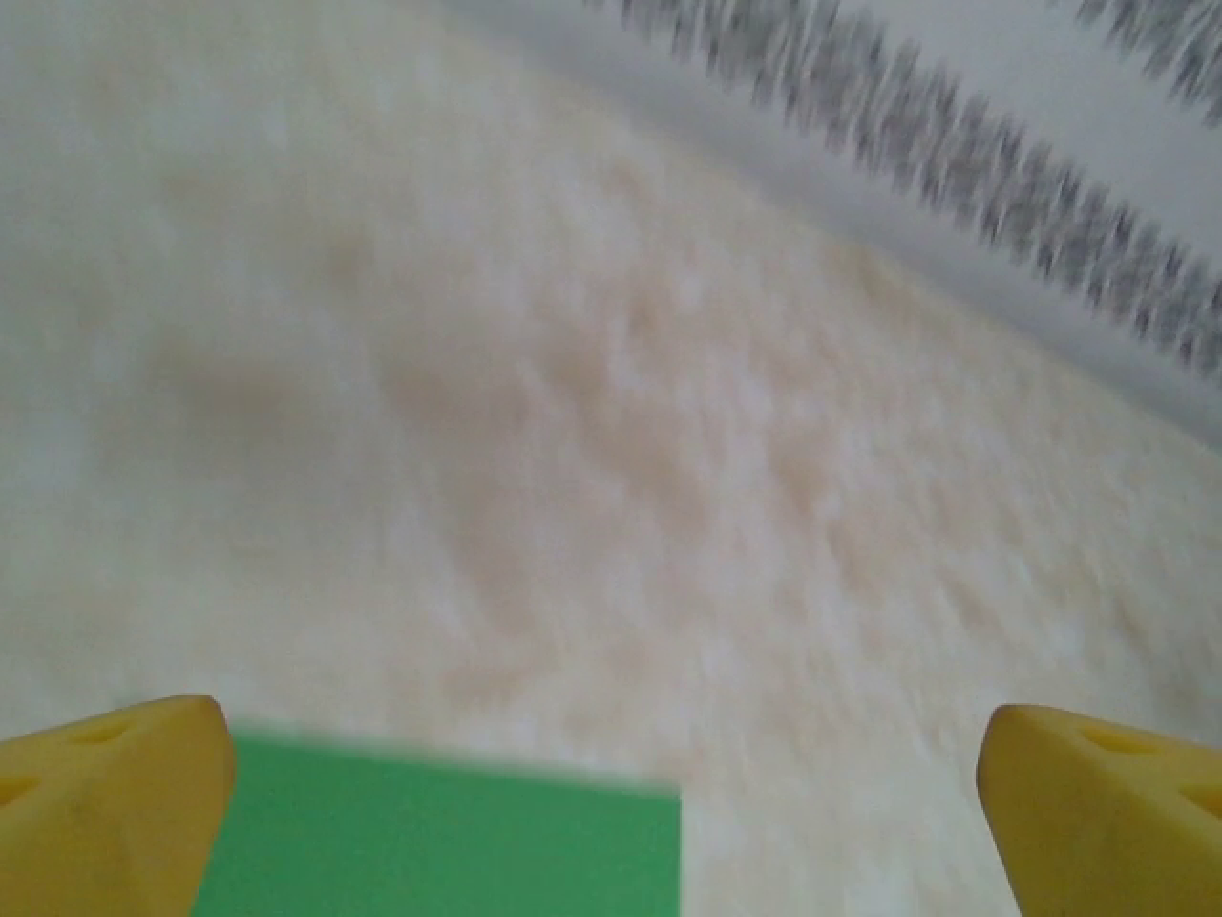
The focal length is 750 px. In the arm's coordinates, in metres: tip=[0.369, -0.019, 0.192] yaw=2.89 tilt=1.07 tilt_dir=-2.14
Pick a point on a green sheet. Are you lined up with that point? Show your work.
Green sheet: pixel (333, 831)
Where the gripper would land if it went straight down: (312, 832)
Offset right in the image ~ 0.007 m
Offset up in the image ~ 0.001 m
Image right, in the arm's axes = (cos(yaw), sin(yaw)) = (cos(2.89), sin(2.89)) = (-0.969, 0.249)
Image up, in the arm's axes = (-sin(yaw), cos(yaw)) = (-0.249, -0.969)
Move = offset right * image right + offset up * image up = 0.007 * (-0.969, 0.249) + 0.001 * (-0.249, -0.969) = (-0.007, 0.001) m
Target = tip + move = (0.369, -0.019) + (-0.007, 0.001) = (0.362, -0.018) m
Length of the move = sqrt((-0.007)**2 + 0.001**2) = 0.007 m
Lined up (within 0.02 m)? 0.007 < 0.02, so yes
